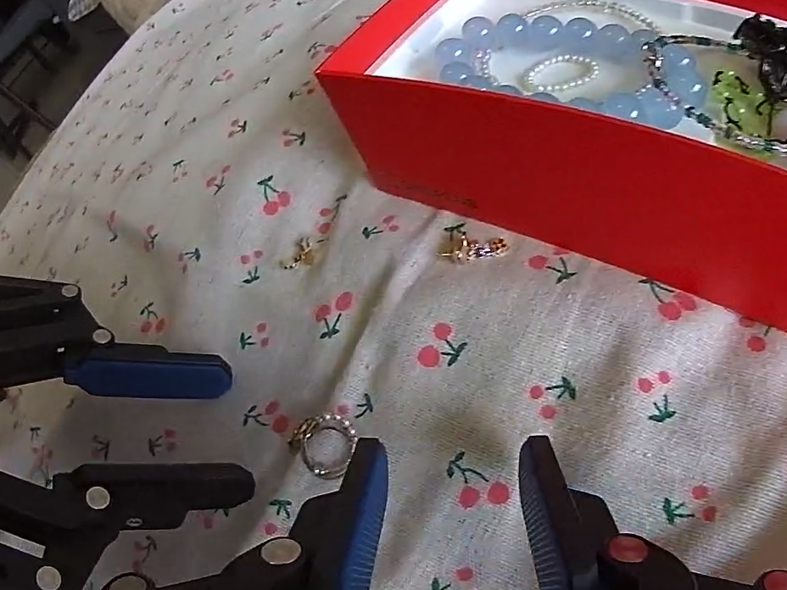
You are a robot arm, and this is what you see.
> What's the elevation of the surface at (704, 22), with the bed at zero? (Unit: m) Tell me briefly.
Measured up from the bed, the surface at (704, 22) is at 0.030m.
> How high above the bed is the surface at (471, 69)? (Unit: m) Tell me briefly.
The surface at (471, 69) is 0.037m above the bed.
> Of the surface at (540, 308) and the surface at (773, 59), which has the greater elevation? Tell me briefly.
The one that's higher is the surface at (773, 59).
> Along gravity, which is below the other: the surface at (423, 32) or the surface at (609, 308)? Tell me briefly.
The one that's lower is the surface at (609, 308).
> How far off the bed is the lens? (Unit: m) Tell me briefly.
The lens's height over the bed is 0.137m.
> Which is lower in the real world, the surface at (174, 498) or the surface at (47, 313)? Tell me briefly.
The one that's lower is the surface at (174, 498).
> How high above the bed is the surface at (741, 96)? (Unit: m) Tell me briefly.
Measured up from the bed, the surface at (741, 96) is at 0.034m.
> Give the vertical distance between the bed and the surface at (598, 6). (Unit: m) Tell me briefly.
The surface at (598, 6) is 0.030m above the bed.
